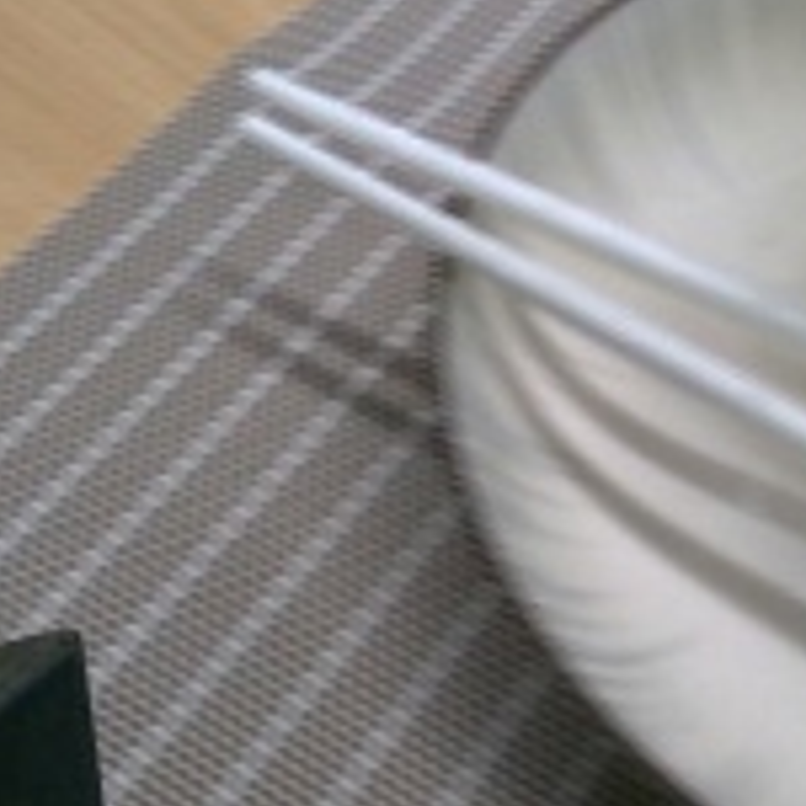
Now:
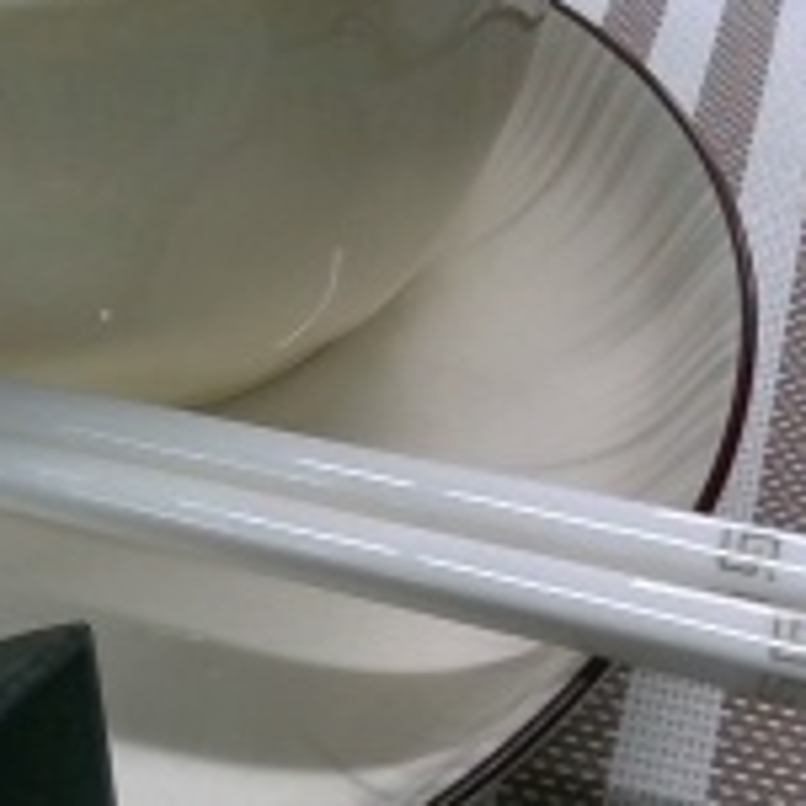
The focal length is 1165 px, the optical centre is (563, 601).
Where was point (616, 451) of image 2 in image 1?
out of view
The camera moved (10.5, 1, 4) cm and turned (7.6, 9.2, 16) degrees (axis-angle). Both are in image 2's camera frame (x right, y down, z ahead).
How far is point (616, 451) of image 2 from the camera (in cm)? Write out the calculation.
Same point in image 1: out of view, so can't triangulate
Estimated depth ≈ 13.7 cm
